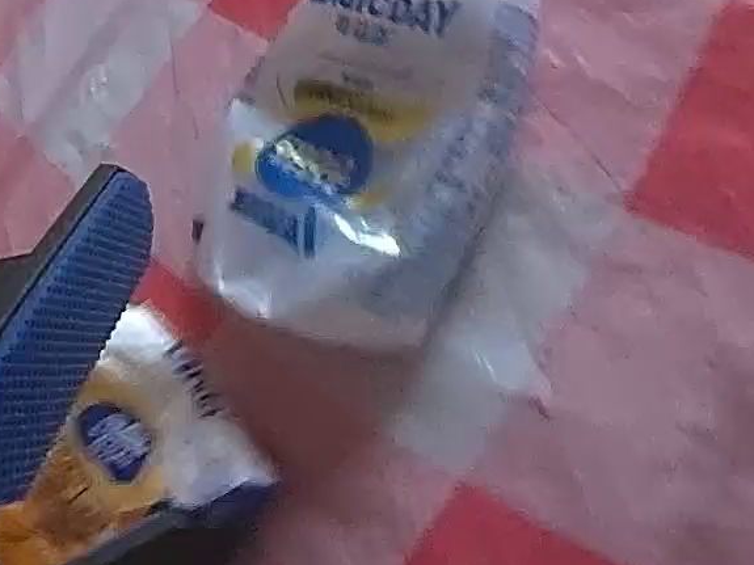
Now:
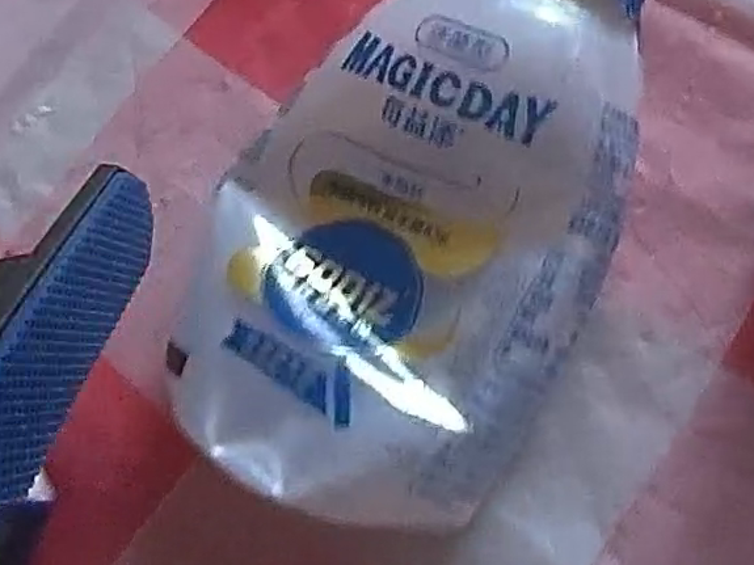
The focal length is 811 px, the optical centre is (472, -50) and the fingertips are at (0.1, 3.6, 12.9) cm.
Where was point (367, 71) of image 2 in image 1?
out of view
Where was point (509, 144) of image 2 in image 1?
[427, 37]
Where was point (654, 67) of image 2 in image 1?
out of view
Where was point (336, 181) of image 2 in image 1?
[310, 86]
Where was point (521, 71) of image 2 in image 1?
out of view
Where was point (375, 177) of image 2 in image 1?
[337, 78]
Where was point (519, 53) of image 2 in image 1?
out of view
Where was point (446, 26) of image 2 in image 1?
out of view
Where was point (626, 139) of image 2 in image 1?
[523, 29]
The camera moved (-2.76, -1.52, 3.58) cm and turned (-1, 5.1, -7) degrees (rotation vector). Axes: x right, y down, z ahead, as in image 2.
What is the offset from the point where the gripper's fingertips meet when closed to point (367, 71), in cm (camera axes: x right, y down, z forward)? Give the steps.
Same point in image 1: out of view, so can't triangulate
Depth by eye ≈ 11.7 cm
Right of the camera = (x - centre x) × depth / focal length = (367 - 472) × 11.7 / 811 = -1.5 cm
Down from the camera = (y - centre y) × depth / focal length = (71 - (-50)) × 11.7 / 811 = 1.7 cm
From the fingertips = (right, down, depth) - fingertips = (-1.5, 1.7, 11.7) - (0.1, 3.6, 12.9) = (-1.6, -1.9, -1.2) cm
Would the fingertips close on that exact spot? no
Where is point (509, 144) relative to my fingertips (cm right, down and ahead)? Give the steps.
Same point in image 1: (427, 37)
Lens distortion: small
Without the rotation = (427, 37) rotated by (1, -5.1, 7) degrees = (345, 13)
Shift in x = 345 - 509 = -164 px
Pixels from centre = 345 - 472 = -127 px
Depth = (focal length × move right - pixels from centre × move ahead) / shift = (811 × (-2.76) - (-127) × 3.58) / (-164) = (-2238.36 - (-454.66)) / (-164) = -1783.7 / (-164) = 10.9 cm
Right of the camera = (x - centre x) × depth / focal length = (509 - 472) × 10.9 / 811 = 0.5 cm
Down from the camera = (y - centre y) × depth / focal length = (144 - (-50)) × 10.9 / 811 = 2.6 cm
From the fingertips = (right, down, depth) - fingertips = (0.5, 2.6, 10.9) - (0.1, 3.6, 12.9) = (0.4, -1.0, -2.0) cm
Would the fingertips close on that exact spot? maybe
